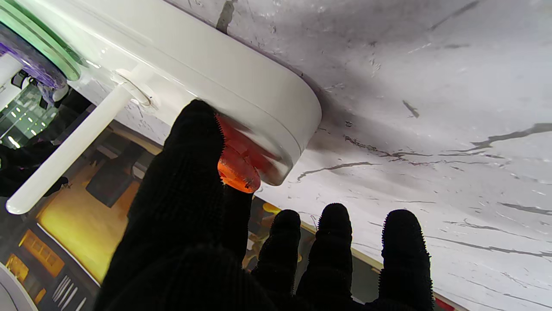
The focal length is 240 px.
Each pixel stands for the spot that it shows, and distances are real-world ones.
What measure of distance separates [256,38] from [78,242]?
43.08 inches

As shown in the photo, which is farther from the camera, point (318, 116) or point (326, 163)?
point (326, 163)

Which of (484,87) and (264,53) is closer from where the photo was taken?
(484,87)

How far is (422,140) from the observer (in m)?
0.097

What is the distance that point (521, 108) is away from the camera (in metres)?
0.065

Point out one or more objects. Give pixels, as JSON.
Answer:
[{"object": "orange ring", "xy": [238, 170]}]

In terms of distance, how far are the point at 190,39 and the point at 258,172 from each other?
70 mm

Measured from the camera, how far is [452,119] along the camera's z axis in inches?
3.15

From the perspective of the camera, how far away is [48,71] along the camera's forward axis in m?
0.137

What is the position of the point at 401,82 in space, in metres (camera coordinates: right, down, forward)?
(0.045, -0.027, 0.079)

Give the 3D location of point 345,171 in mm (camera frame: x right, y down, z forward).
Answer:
(53, 6, 161)

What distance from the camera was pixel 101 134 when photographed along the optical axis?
1.057 metres

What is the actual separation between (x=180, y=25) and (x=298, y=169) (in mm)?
142

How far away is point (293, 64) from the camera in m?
0.100

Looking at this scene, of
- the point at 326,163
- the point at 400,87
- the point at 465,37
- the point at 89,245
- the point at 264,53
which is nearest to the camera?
the point at 465,37

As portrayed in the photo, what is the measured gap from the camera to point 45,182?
0.120 meters

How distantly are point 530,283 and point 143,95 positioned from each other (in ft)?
0.879

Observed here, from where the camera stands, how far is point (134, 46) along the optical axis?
99mm
